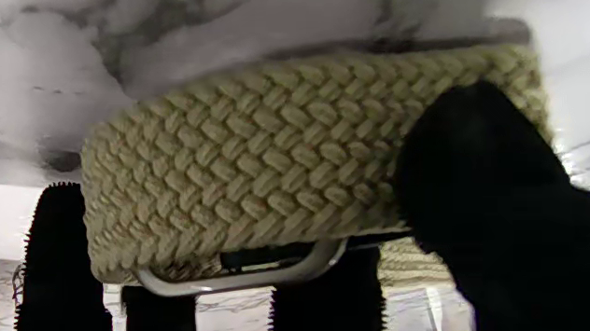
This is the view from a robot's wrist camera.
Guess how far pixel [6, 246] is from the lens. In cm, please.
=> 18.0 centimeters, roughly.
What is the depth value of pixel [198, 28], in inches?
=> 3.6 inches from the camera.
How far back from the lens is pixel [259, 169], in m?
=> 0.086 meters or so.
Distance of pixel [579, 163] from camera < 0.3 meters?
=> yes
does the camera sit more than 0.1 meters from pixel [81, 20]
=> no
